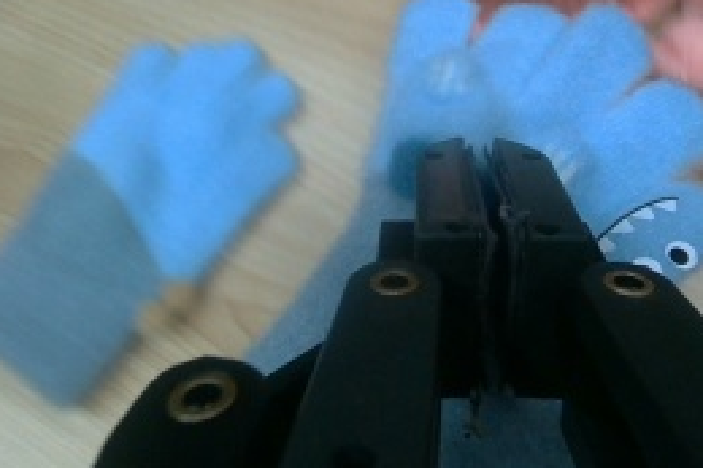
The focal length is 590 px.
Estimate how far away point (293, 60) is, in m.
0.24
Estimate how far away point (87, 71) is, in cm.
23.8
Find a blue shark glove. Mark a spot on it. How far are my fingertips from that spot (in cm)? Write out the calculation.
Where the fingertips would meet: pixel (464, 198), depth ≈ 11.2 cm
Blue shark glove: pixel (177, 158), depth ≈ 20.3 cm
Ahead = object depth − fingertip depth = 20.3 − 11.2 = 9.1 cm
Right of the fingertips ≈ -9.2 cm
Down from the fingertips ≈ -0.9 cm
Straight-line distance = √(ahead² + right² + down²) = √(9.1² + (-9.2)² + (-0.9)²) = 13.0 cm
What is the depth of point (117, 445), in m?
0.05
